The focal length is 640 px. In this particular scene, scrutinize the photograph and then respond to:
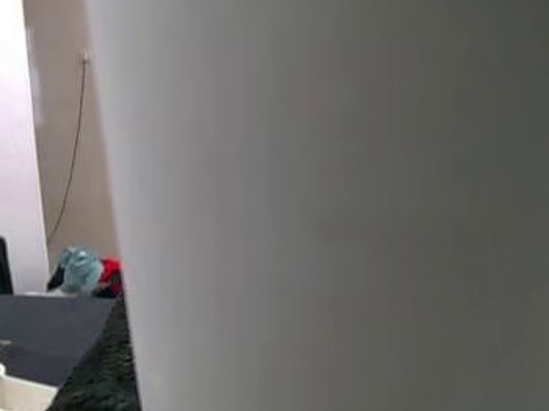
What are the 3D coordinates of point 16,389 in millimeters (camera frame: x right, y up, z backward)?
(-219, -157, -532)

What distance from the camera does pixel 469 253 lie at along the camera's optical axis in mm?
45

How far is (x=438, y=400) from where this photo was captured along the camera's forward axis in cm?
5.1

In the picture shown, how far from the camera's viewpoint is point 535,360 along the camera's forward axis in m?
0.050

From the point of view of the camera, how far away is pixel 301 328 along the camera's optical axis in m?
0.049

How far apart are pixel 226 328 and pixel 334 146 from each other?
18 mm

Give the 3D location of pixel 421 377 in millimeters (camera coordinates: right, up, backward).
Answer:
(11, -14, -50)

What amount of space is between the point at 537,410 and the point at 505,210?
0.063 ft

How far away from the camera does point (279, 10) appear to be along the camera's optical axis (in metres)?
0.042

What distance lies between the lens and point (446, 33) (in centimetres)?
4.0

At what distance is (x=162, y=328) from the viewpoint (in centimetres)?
5.7

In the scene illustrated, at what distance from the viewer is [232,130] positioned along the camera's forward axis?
46 millimetres

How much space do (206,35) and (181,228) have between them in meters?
0.016

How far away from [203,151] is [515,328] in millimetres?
27

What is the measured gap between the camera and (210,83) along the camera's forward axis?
0.149 feet

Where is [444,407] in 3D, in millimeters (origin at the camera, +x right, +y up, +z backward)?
(14, -16, -51)

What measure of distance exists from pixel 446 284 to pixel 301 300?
0.035 ft
